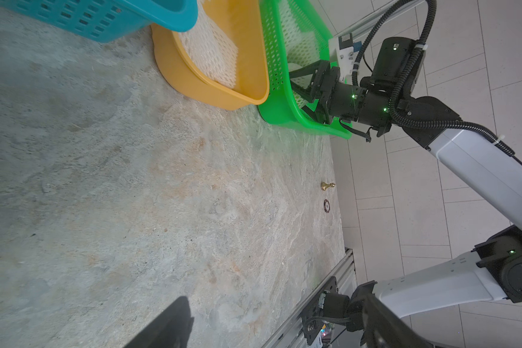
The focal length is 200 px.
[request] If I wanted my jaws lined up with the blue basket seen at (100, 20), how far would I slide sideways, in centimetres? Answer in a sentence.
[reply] The horizontal offset in the image from the tool tip to the blue basket seen at (100, 20) is 15cm left.
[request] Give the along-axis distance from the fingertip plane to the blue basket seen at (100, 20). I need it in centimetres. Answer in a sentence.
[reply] In the gripper's forward direction, the gap from the tips to the blue basket seen at (100, 20) measures 14cm.
